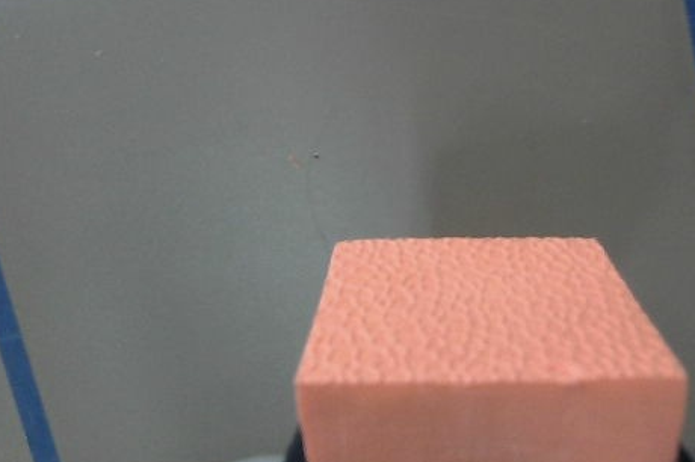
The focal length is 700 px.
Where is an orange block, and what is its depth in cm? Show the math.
Pixel: (485, 378)
Endpoints: (296, 379), (685, 379)
Size in the image = 685 - 296 = 389 px
True size ≈ 6.1 cm
Depth = focal length × true size / size in the image = 700 × 6.1 / 389 = 11.0 cm
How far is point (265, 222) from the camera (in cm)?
22.4
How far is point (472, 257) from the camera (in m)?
0.151
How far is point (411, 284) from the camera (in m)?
0.139
